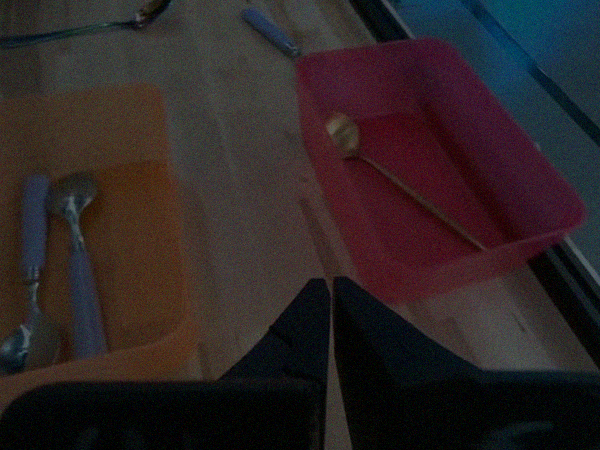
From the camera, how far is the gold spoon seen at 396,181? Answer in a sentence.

From where the picture was taken, the gold spoon seen at 396,181 is about 31.3 centimetres away.

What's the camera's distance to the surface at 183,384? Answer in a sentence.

The image puts the surface at 183,384 at a depth of 3.5 centimetres.

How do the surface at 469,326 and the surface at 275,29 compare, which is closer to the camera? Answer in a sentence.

Between the surface at 469,326 and the surface at 275,29, the one closer to the camera is the surface at 469,326.

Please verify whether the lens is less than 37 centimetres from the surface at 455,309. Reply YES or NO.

YES.

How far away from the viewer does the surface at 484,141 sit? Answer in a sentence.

The distance between the lens and the surface at 484,141 is 29.4 centimetres.

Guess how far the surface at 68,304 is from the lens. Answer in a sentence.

Seen from the camera, the surface at 68,304 lies at a depth of 25.0 centimetres.

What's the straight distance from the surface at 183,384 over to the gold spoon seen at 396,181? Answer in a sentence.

Measured in 3D, the distance from the surface at 183,384 to the gold spoon seen at 396,181 is 29.3 centimetres.

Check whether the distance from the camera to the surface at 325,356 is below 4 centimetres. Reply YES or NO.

NO.

